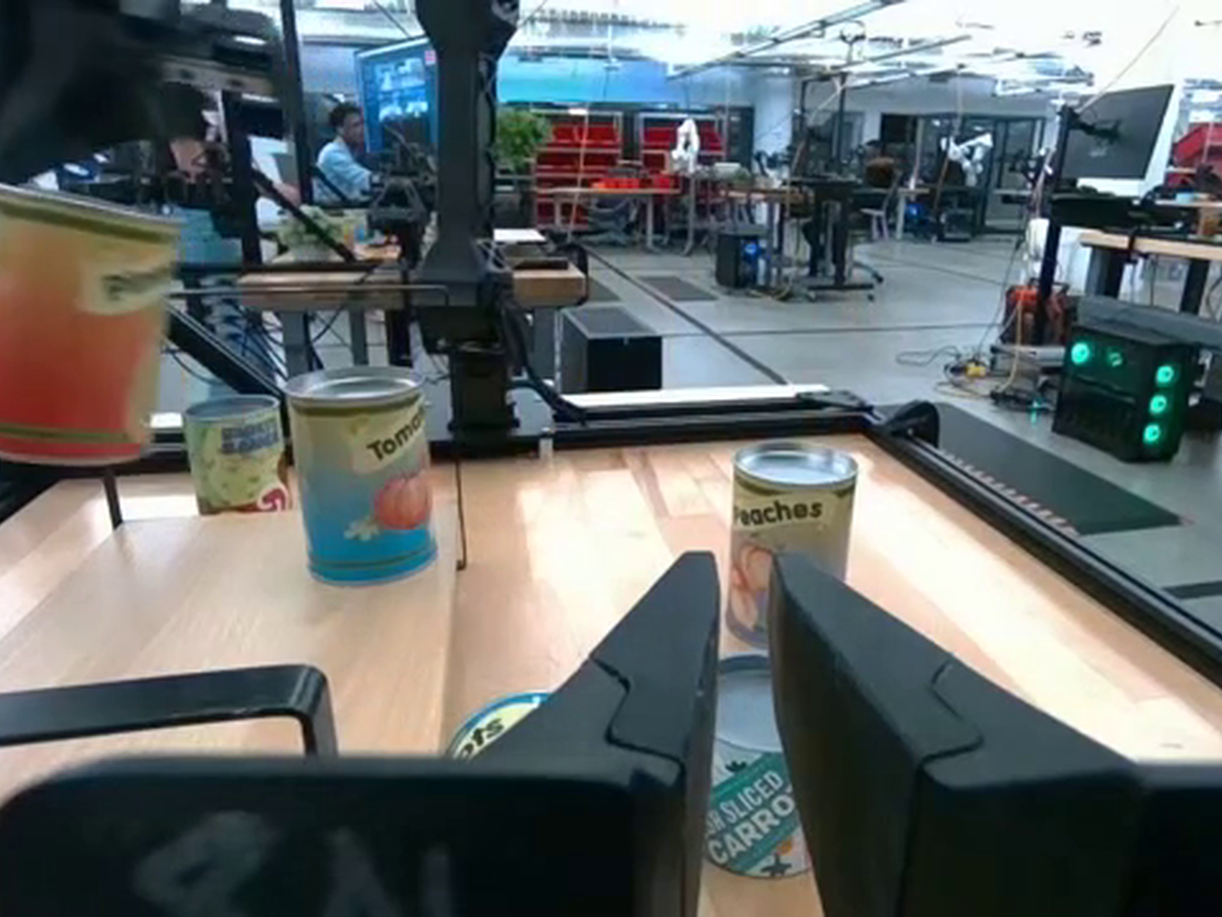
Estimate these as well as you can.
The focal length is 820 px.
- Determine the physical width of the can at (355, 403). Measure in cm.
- 6.3 cm
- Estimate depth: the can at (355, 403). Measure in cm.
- 39.8 cm
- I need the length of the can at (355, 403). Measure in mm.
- 114 mm
